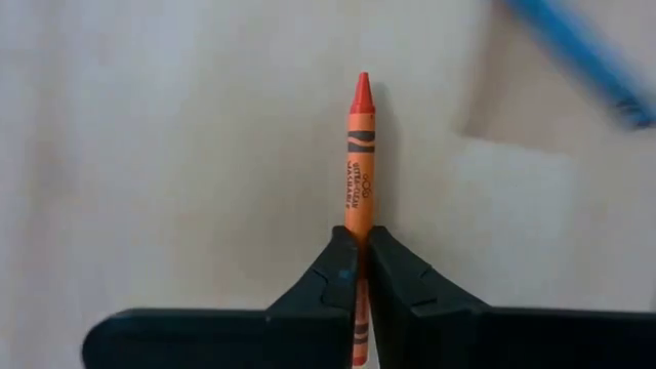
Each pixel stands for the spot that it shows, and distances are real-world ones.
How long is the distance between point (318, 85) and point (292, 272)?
0.06 m

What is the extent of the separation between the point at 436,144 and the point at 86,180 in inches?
4.26

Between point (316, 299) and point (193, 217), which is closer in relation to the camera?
point (316, 299)

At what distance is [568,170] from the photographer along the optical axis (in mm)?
112

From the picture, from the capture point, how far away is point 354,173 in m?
0.10

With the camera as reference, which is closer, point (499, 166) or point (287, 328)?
point (287, 328)

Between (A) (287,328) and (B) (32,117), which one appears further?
(B) (32,117)

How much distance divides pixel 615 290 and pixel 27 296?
7.74 inches

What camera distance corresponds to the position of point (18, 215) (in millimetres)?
98

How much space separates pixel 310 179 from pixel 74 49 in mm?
78

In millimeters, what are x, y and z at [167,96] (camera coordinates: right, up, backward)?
(-48, 27, -98)

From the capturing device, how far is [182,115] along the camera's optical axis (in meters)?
0.10

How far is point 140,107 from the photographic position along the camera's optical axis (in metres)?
0.10

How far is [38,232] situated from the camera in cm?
9.9

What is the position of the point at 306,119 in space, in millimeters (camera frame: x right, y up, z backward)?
(-7, 21, -102)

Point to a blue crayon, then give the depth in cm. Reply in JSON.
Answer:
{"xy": [576, 53], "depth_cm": 10.7}

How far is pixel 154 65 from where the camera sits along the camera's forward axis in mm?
97

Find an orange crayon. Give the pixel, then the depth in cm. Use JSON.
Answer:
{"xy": [358, 154], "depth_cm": 9.7}

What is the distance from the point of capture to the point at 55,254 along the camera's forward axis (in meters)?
0.10
